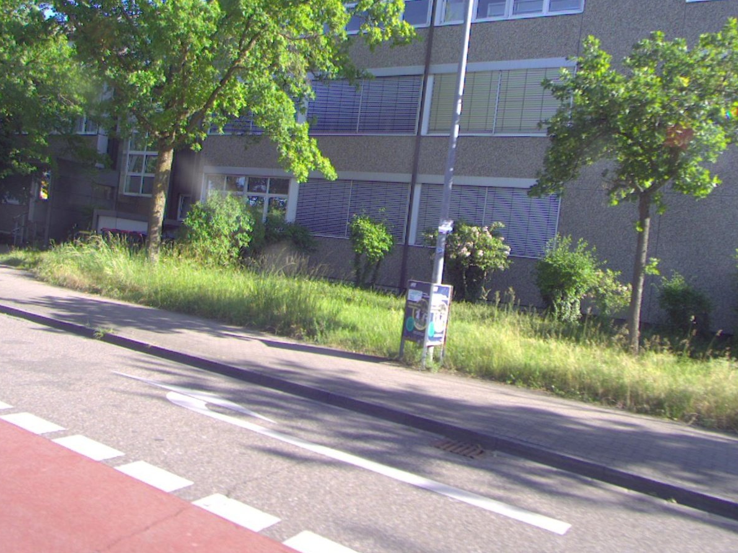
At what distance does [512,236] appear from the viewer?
2003 centimetres

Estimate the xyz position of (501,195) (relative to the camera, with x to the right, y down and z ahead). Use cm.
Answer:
(435, -258, 2023)

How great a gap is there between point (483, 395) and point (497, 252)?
10239mm

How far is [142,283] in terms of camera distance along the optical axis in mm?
13750

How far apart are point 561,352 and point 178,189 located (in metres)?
22.0

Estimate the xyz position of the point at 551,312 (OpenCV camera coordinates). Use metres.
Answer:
(5.05, 0.95, 17.09)

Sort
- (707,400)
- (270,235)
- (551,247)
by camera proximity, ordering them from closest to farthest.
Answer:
(707,400) < (551,247) < (270,235)

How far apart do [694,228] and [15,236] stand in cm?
2714

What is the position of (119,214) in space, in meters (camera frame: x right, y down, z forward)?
(-10.01, -2.38, 24.17)

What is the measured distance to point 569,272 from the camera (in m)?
16.3

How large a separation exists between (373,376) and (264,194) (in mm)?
22616

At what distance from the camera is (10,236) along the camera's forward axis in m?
31.6

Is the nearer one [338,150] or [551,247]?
[551,247]

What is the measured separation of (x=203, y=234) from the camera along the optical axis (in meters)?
17.8

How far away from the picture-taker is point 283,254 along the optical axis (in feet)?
70.0

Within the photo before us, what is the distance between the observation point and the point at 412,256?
70.9 ft

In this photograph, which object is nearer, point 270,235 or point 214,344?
point 214,344

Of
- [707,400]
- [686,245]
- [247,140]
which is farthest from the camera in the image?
[247,140]

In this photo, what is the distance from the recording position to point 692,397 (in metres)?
8.00

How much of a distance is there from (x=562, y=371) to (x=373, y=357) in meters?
2.87

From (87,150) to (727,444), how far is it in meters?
26.6

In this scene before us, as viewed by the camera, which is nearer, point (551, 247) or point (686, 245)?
point (686, 245)

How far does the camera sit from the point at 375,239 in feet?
59.0
